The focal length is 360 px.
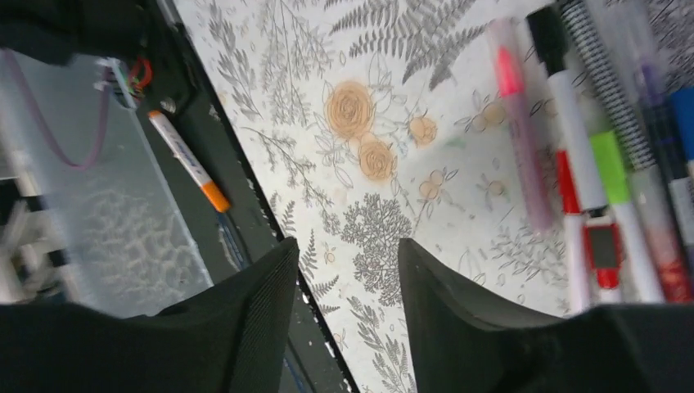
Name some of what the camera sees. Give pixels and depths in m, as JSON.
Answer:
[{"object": "pens", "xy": [610, 187], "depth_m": 0.170}]

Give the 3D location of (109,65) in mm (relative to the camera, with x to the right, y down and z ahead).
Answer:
(-285, -160, 413)

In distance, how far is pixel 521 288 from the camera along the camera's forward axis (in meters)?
0.212

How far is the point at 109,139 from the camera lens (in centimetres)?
44.7

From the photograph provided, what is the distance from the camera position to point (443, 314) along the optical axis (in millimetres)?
76

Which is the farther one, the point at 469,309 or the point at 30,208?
the point at 30,208

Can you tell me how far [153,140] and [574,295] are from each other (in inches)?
16.22

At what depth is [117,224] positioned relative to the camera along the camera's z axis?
18.93 inches

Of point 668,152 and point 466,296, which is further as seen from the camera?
point 668,152

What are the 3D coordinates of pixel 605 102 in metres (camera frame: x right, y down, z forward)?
(0.126, -0.048, 0.172)

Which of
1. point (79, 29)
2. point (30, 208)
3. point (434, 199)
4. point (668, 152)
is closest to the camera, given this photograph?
point (668, 152)

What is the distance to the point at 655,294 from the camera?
0.171m

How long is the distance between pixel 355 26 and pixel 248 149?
142 millimetres

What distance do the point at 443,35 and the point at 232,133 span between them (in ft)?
0.669

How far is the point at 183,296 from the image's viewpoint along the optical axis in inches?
16.51

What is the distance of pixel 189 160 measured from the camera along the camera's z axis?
1.128ft

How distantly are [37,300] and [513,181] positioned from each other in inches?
36.01

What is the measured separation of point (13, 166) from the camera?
67.5cm
